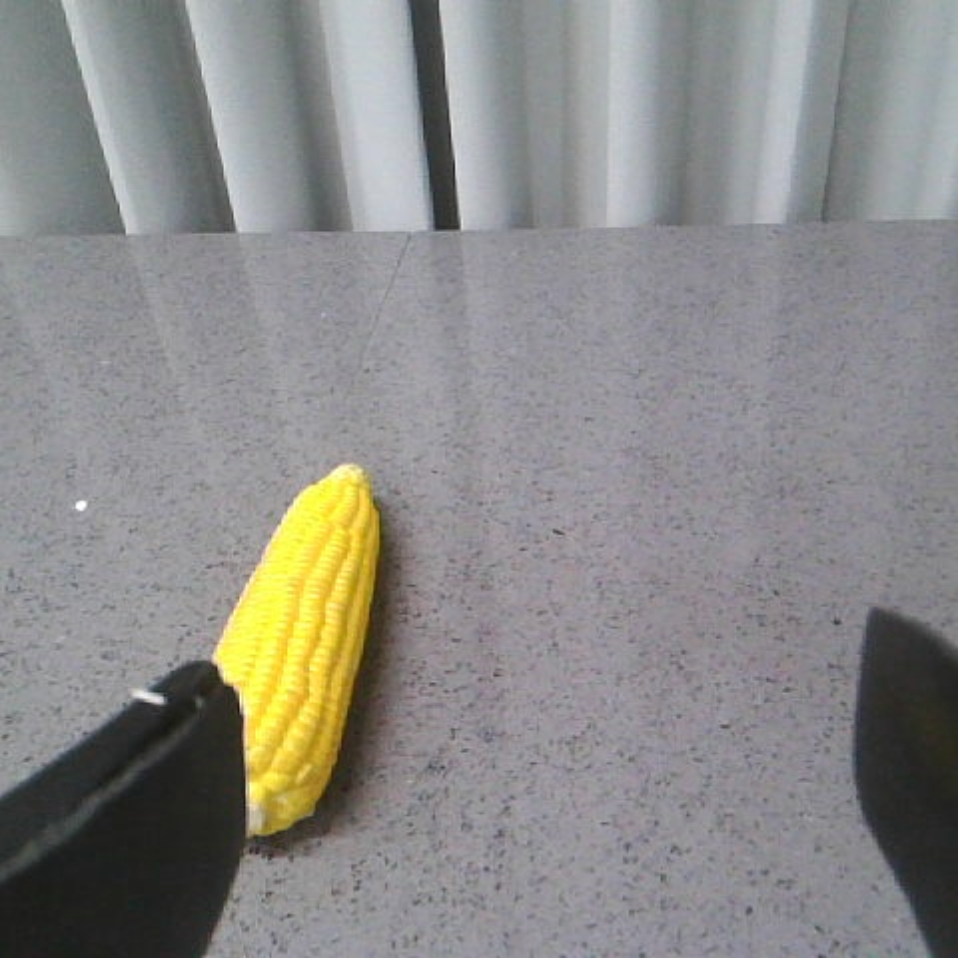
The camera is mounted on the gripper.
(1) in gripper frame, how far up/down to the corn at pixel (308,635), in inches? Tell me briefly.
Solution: The gripper should go 4.1 inches down.
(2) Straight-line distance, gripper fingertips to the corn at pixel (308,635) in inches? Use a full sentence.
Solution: The gap between the jaw tips and the corn at pixel (308,635) is about 9.3 inches.
